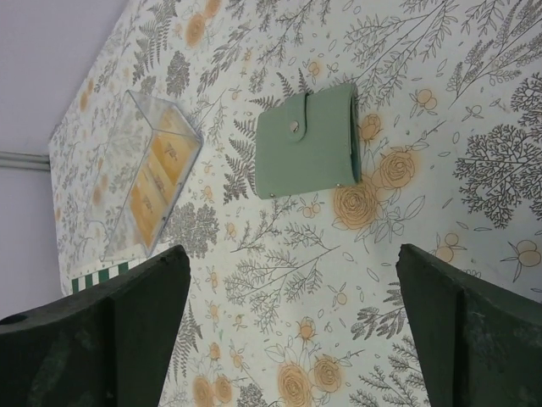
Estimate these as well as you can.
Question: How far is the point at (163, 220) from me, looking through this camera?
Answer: 0.478 meters

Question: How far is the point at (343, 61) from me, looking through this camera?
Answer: 0.292 meters

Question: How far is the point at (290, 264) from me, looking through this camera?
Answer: 0.324 meters

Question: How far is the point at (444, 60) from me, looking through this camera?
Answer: 0.233 meters

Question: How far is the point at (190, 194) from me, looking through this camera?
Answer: 0.446 meters

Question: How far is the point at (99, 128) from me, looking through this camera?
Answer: 0.669 meters

